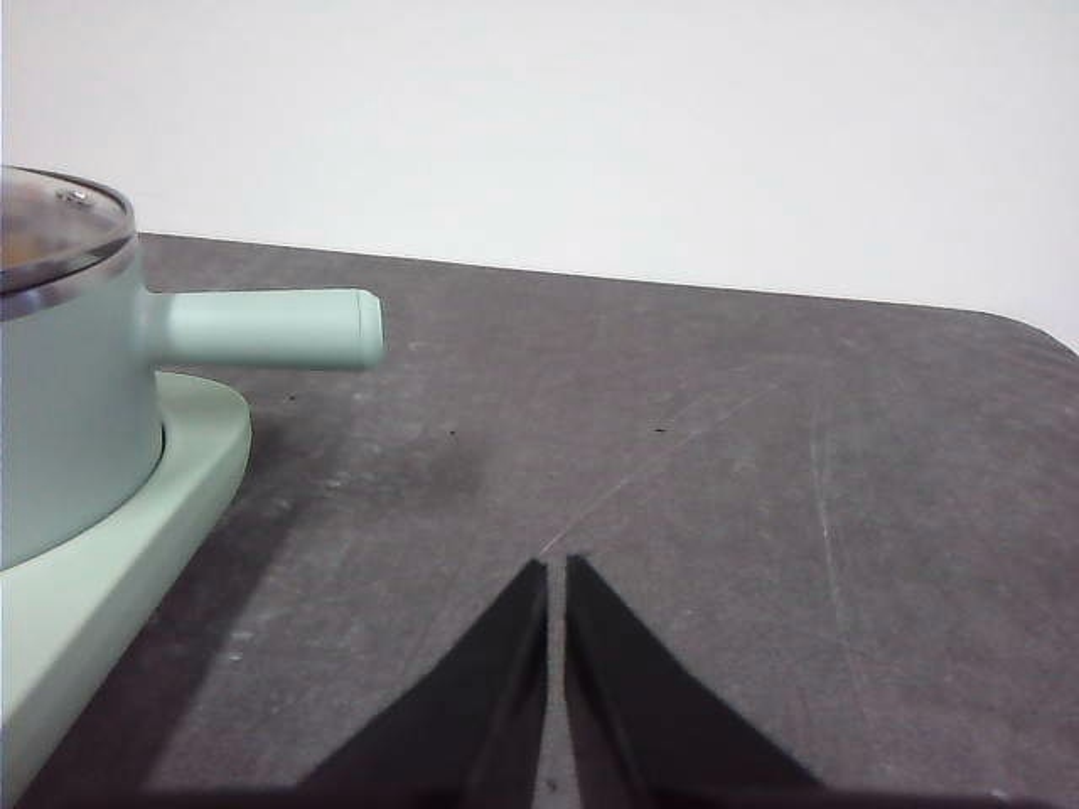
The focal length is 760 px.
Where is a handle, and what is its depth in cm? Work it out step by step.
Pixel: (270, 329)
Edges: (265, 290), (265, 366)
Apparent size = 366 - 290 = 76 px
Real size ≈ 2.9 cm
Depth = focal length · real size / apparent size = 760 · 2.9 / 76 = 29.0 cm
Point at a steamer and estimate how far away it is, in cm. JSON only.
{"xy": [59, 405], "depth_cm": 23.6}
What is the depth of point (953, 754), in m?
0.277
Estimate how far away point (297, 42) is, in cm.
65.4
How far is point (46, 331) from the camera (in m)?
0.225
